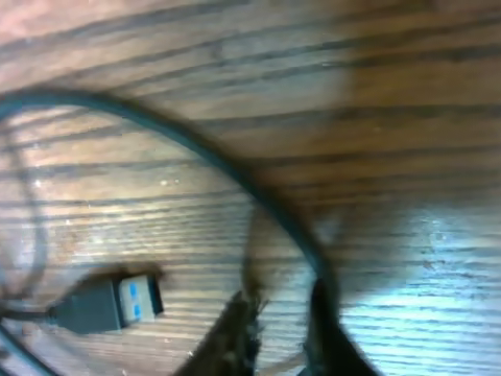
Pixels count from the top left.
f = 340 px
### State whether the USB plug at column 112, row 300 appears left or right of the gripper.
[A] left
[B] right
[A]

